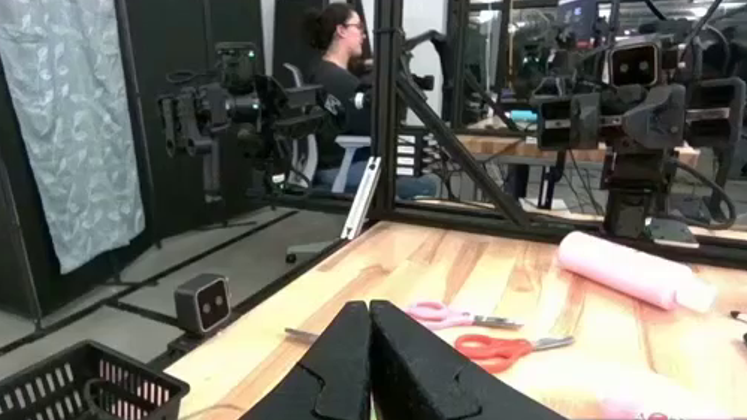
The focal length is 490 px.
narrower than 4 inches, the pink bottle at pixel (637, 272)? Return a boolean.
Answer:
True
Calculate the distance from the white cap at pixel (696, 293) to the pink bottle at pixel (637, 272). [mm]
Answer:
About 57 millimeters
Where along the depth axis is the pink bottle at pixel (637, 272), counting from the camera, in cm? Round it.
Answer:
About 52 centimeters
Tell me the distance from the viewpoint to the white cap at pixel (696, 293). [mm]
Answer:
About 482 millimeters
